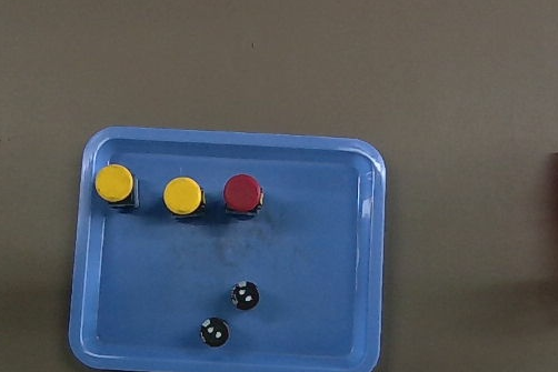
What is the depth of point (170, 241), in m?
0.852
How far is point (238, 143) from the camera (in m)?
0.845
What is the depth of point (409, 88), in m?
0.878
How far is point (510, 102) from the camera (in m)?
0.875
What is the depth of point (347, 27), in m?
0.882
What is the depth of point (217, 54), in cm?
88.0
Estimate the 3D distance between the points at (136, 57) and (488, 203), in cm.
43.4
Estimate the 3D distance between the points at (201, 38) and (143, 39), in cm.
6.7
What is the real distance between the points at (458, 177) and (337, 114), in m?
0.154
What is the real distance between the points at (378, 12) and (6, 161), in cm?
46.2
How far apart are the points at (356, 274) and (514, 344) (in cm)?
19.1
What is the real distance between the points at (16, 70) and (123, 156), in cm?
16.6
